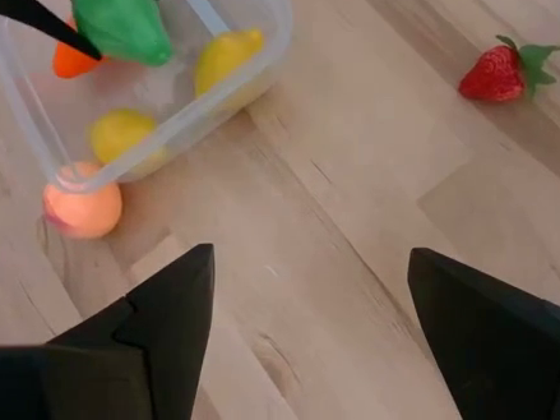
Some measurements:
Relative to the jaws, the side-to-side position of the yellow toy lemon at (234, 47) is 3.2 cm left.
Distance from the claw tips to the carrot at (74, 63) is estimated at 26.2 cm.
In my own camera frame, to point at the yellow toy lemon at (234, 47) I have to go up.
